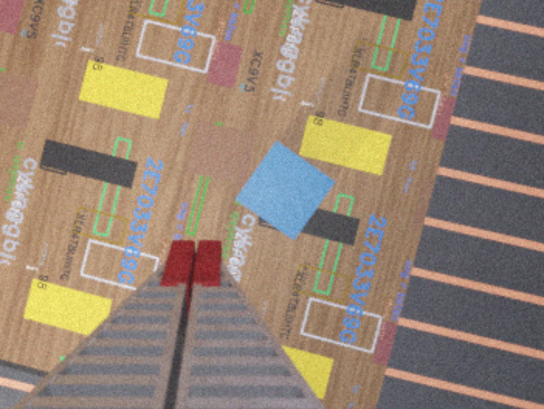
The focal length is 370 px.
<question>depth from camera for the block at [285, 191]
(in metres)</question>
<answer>Approximately 0.206 metres.</answer>
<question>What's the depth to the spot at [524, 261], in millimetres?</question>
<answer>Approximately 263 millimetres.</answer>
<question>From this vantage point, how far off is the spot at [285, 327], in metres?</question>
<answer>Approximately 0.248 metres.</answer>
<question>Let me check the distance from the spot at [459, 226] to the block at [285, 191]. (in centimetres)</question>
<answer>Approximately 12.7 centimetres.</answer>
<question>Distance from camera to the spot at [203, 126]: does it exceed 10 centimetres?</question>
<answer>Yep.</answer>
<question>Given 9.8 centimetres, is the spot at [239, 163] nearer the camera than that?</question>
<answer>Nope.</answer>
